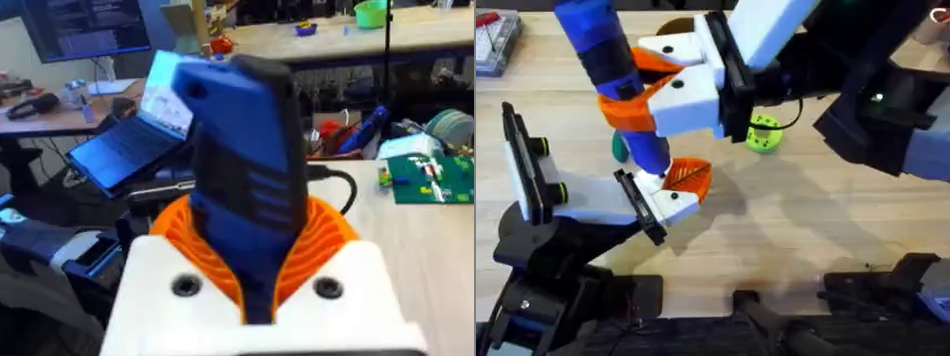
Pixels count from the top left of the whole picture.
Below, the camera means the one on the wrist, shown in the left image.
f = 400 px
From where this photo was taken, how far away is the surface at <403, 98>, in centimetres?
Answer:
The surface at <403, 98> sits about 211.9 centimetres away.
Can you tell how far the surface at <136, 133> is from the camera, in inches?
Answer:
Close to 46.5 inches.
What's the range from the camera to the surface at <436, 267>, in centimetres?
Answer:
Roughly 57.6 centimetres from the viewpoint.
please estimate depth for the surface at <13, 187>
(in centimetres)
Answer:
Close to 196.0 centimetres.
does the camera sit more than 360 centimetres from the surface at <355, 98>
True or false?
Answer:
False
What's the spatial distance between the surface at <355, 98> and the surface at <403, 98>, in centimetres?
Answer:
Estimated: 61.2 centimetres.
